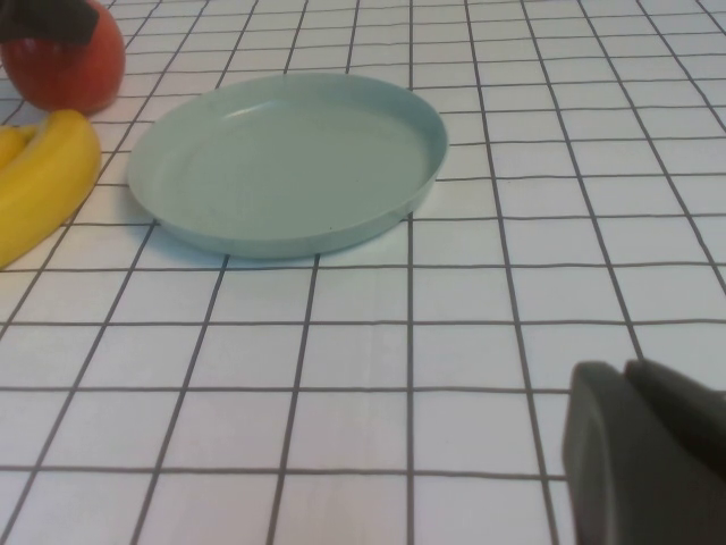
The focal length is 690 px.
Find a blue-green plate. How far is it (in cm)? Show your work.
Position in the image: (284, 160)
Edges: (127, 173), (445, 159)
Apparent size = sqrt((445 - 127)**2 + (173 - 159)**2) = 318 px
Physical size ~ 18.2 cm
Distance = focal length * physical size / apparent size = 690 * 18.2 / 318 = 39.5 cm
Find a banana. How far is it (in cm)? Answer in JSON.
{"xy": [45, 181], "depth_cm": 36.7}
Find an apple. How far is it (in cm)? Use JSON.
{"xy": [68, 61], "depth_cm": 42.4}
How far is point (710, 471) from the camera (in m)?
0.078
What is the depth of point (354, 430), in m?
0.271
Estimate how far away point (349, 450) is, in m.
0.264
